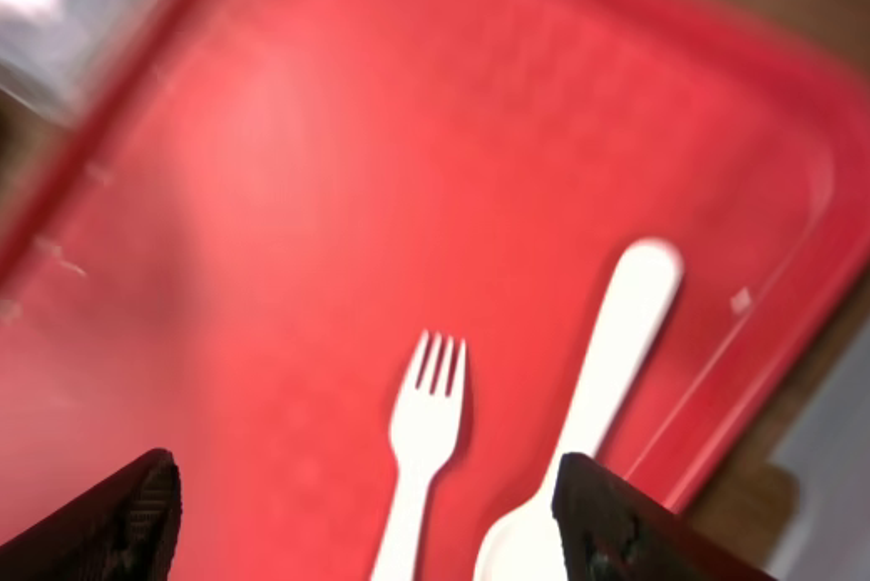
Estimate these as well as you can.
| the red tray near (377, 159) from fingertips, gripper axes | right 0.1 inches / up 0.8 inches / forward 6.3 inches |
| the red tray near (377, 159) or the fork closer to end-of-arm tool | fork |
